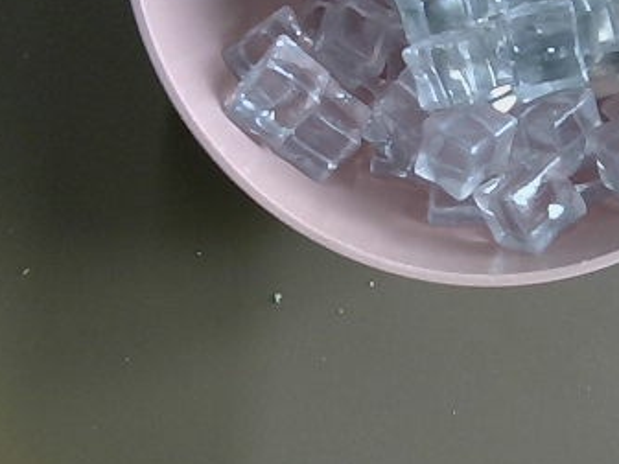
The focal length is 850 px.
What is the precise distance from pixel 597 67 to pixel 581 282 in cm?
11.4

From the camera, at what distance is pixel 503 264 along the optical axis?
244 mm

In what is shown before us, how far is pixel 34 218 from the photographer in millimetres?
346

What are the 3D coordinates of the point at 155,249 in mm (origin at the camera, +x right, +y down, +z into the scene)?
(-60, 7, 343)

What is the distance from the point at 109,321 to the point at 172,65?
0.14 metres

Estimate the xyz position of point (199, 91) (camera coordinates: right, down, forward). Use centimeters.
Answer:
(-3.1, -4.1, 25.1)

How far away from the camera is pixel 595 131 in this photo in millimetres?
251

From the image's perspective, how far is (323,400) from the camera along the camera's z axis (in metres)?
0.34

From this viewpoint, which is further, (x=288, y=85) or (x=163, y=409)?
(x=163, y=409)

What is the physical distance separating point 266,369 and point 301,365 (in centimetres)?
1.4

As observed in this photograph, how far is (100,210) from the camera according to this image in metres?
0.34

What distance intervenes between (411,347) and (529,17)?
0.15 m

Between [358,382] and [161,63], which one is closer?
[161,63]

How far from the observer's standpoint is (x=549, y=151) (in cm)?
25.1

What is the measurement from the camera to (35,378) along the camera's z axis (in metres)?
0.35

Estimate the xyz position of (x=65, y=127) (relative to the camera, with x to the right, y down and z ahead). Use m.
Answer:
(-0.094, -0.040, 0.341)

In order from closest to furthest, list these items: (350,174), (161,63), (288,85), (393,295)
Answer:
1. (161,63)
2. (288,85)
3. (350,174)
4. (393,295)

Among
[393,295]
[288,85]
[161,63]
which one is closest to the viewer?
[161,63]

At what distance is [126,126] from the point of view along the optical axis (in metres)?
0.34

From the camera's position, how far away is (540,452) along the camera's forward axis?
33.7 cm

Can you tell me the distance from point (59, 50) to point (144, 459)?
165 mm

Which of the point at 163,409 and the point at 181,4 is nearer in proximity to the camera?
the point at 181,4

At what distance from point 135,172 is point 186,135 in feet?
0.08
